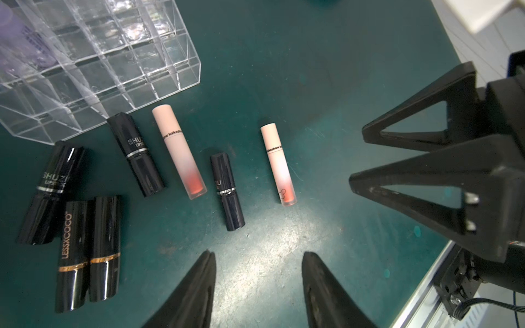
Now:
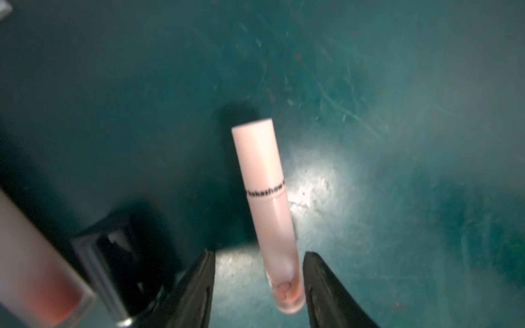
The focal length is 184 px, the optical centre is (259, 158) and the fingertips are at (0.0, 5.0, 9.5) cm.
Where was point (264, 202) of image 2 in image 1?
[272, 153]
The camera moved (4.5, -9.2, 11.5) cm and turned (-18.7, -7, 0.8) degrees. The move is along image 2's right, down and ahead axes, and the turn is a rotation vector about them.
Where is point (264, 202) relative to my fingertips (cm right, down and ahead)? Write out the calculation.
Same point in image 1: (272, 153)
Lens distortion: small
Without the rotation = (272, 153) rotated by (18.7, 7, -0.8) degrees = (296, 89)
Parallax in y = 89 - 202 = -113 px
Pixels from centre = 89 - 158 = -69 px
Depth = (focal length × move down - pixels from centre × move ahead) / parallax = (184 × (-9.2) - (-69) × 11.5) / (-113) = (-1692.8 - (-793.5)) / (-113) = -899.3 / (-113) = 8.0 cm
Right of the camera = (x - centre x) × depth / focal length = (264 - 259) × 8.0 / 184 = 0.2 cm
Down from the camera = (y - centre y) × depth / focal length = (202 - 158) × 8.0 / 184 = 1.9 cm
From the fingertips = (right, down, depth) - fingertips = (0.2, 1.9, 8.0) - (0.0, 5.0, 9.5) = (0.2, -3.1, -1.5) cm
Is that point where the fingertips would close? no
